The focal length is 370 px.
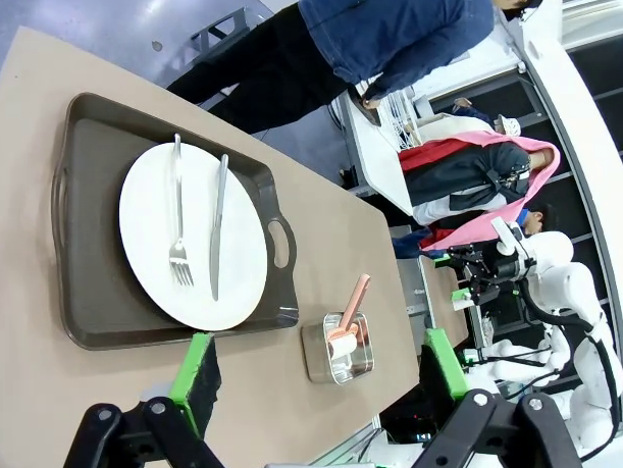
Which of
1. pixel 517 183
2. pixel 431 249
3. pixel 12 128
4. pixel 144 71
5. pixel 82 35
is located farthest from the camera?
pixel 431 249

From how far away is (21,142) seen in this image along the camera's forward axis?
0.294 meters

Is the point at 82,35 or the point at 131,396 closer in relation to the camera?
the point at 131,396

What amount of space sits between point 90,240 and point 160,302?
104 millimetres

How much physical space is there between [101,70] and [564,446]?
0.557 meters

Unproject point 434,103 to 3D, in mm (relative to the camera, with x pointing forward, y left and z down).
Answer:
(4134, -1491, -1584)

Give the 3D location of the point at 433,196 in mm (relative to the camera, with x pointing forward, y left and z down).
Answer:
(1968, -676, -210)

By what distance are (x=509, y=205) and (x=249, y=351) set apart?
1.804 meters

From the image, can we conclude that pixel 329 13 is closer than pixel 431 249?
Yes

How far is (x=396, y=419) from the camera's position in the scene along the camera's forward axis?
2165mm

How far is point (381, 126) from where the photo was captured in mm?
1654

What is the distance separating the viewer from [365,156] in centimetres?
133.9

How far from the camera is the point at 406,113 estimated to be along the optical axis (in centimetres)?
212.5

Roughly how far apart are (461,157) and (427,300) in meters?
0.811

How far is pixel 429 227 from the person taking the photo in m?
2.139

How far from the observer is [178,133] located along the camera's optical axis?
1.567 feet

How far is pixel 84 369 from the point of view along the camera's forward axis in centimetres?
29.6

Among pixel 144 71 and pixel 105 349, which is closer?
pixel 105 349

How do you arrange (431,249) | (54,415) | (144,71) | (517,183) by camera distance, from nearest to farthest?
1. (54,415)
2. (144,71)
3. (517,183)
4. (431,249)

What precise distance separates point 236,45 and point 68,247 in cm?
104.7

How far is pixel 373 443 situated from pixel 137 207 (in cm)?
97.5

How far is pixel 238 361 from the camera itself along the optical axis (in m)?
0.485

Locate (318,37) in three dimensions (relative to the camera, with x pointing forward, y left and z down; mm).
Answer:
(971, -20, -570)
